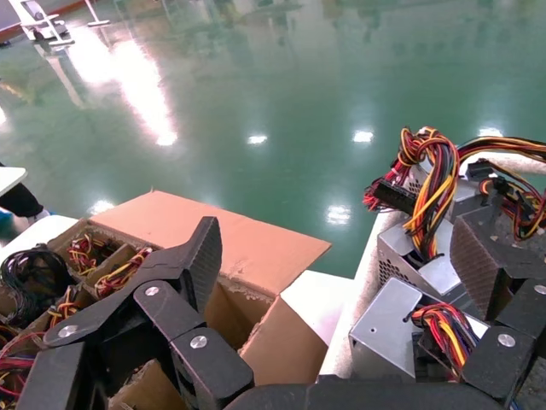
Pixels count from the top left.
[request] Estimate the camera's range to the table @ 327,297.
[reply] About 59.0 centimeters.
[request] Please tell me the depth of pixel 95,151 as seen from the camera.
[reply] Around 300.3 centimeters.
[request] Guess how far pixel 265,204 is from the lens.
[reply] Estimated at 208.4 centimeters.
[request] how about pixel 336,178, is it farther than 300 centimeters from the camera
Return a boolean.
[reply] False
